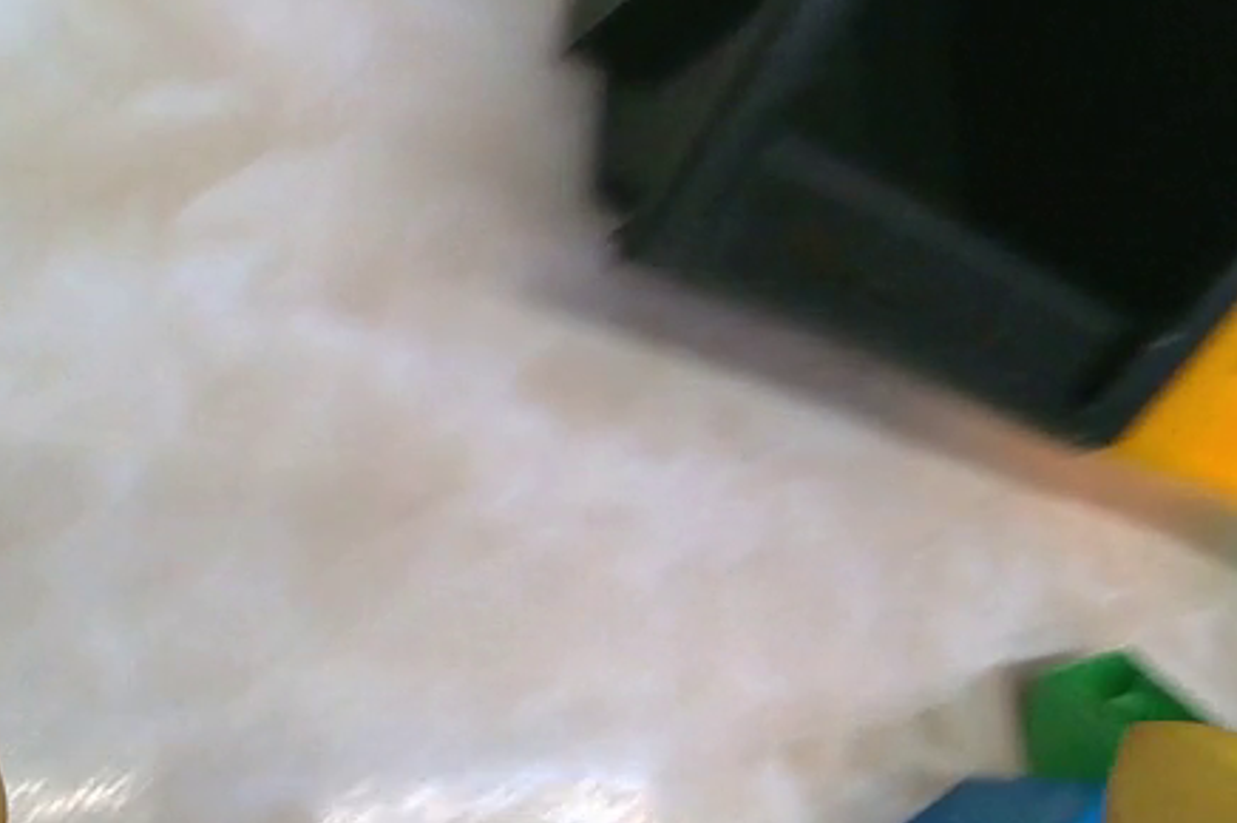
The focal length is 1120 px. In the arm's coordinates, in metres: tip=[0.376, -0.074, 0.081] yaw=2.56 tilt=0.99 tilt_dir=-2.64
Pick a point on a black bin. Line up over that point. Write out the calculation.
Black bin: at (1017, 18)
Spot straight below the gripper: (258, 782)
Offset right in the picture ≈ 0.153 m
Offset up in the picture ≈ 0.168 m
Picture right, in the arm's axes = (cos(yaw), sin(yaw)) = (cos(2.56), sin(2.56)) = (-0.836, 0.549)
Picture up, in the arm's axes = (-sin(yaw), cos(yaw)) = (-0.549, -0.836)
Move = offset right · picture right + offset up · picture up = 0.153 · (-0.836, 0.549) + 0.168 · (-0.549, -0.836) = (-0.220, -0.056) m
New position = tip + move = (0.376, -0.074) + (-0.220, -0.056) = (0.156, -0.130) m
Length of the move = √((-0.220)² + (-0.056)²) = 0.227 m
Lined up before the move (within 0.02 m)? 0.227 ≥ 0.02, so no
